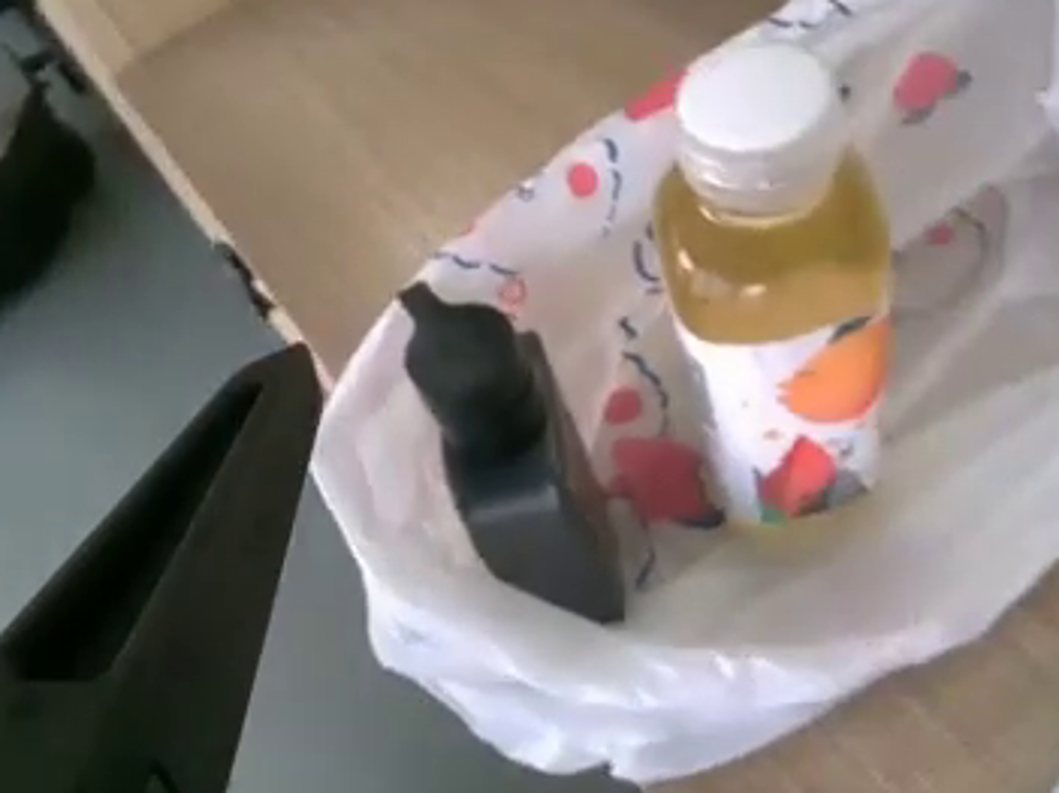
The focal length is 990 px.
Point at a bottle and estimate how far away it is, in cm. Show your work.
Position in the image: (526, 496)
Opposite edges: (448, 480), (574, 428)
Size in pixels = sqrt((574 - 448)**2 + (480 - 428)**2) = 136 px
Actual size ~ 4.0 cm
Distance from the camera = focal length * actual size / size in pixels = 990 * 4.0 / 136 = 29.1 cm
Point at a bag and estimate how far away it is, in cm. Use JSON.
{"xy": [1057, 82], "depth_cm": 35.1}
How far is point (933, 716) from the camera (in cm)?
32.2
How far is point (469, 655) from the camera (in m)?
0.29
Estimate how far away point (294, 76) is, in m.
0.63
